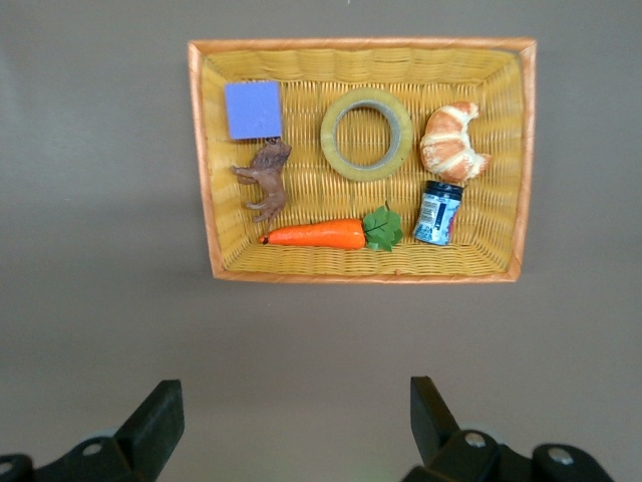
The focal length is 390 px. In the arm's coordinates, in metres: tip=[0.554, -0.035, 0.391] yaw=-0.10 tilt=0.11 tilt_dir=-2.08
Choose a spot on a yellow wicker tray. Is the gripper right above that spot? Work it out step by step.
Yellow wicker tray: pixel (428, 72)
Spot straight below the gripper: (324, 228)
Error right in the picture ≈ 0.130 m
Error up in the picture ≈ 0.192 m
Picture right, in the arm's axes = (cos(yaw), sin(yaw)) = (cos(-0.10), sin(-0.10)) = (0.995, -0.100)
Picture up, in the arm's axes = (-sin(yaw), cos(yaw)) = (0.100, 0.995)
Move = error right × picture right + error up × picture up = 0.130 × (0.995, -0.100) + 0.192 × (0.100, 0.995) = (0.149, 0.178) m
Goal = tip + move = (0.554, -0.035) + (0.149, 0.178) = (0.703, 0.143) m
Length of the move = √(0.149² + 0.178²) = 0.232 m
Lined up (within 0.02 m)? 0.232 ≥ 0.02, so no
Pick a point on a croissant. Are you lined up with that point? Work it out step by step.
Croissant: pixel (448, 156)
Spot straight below the gripper: (324, 228)
Error right in the picture ≈ 0.155 m
Error up in the picture ≈ 0.092 m
Picture right, in the arm's axes = (cos(yaw), sin(yaw)) = (cos(-0.10), sin(-0.10)) = (0.995, -0.100)
Picture up, in the arm's axes = (-sin(yaw), cos(yaw)) = (0.100, 0.995)
Move = error right × picture right + error up × picture up = 0.155 × (0.995, -0.100) + 0.092 × (0.100, 0.995) = (0.163, 0.076) m
Goal = tip + move = (0.554, -0.035) + (0.163, 0.076) = (0.717, 0.041) m
Length of the move = √(0.163² + 0.076²) = 0.180 m
Lined up (within 0.02 m)? 0.180 ≥ 0.02, so no
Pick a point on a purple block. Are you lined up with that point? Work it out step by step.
Purple block: pixel (253, 102)
Spot straight below the gripper: (324, 228)
Error right in the picture ≈ -0.077 m
Error up in the picture ≈ 0.153 m
Picture right, in the arm's axes = (cos(yaw), sin(yaw)) = (cos(-0.10), sin(-0.10)) = (0.995, -0.100)
Picture up, in the arm's axes = (-sin(yaw), cos(yaw)) = (0.100, 0.995)
Move = error right × picture right + error up × picture up = -0.077 × (0.995, -0.100) + 0.153 × (0.100, 0.995) = (-0.061, 0.160) m
Goal = tip + move = (0.554, -0.035) + (-0.061, 0.160) = (0.493, 0.125) m
Length of the move = √((-0.061)² + 0.160²) = 0.171 m
Lined up (within 0.02 m)? 0.171 ≥ 0.02, so no
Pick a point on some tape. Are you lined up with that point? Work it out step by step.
Tape: pixel (377, 99)
Spot straight below the gripper: (324, 228)
Error right in the picture ≈ 0.067 m
Error up in the picture ≈ 0.160 m
Picture right, in the arm's axes = (cos(yaw), sin(yaw)) = (cos(-0.10), sin(-0.10)) = (0.995, -0.100)
Picture up, in the arm's axes = (-sin(yaw), cos(yaw)) = (0.100, 0.995)
Move = error right × picture right + error up × picture up = 0.067 × (0.995, -0.100) + 0.160 × (0.100, 0.995) = (0.083, 0.152) m
Goal = tip + move = (0.554, -0.035) + (0.083, 0.152) = (0.637, 0.117) m
Length of the move = √(0.083² + 0.152²) = 0.173 m
Lined up (within 0.02 m)? 0.173 ≥ 0.02, so no
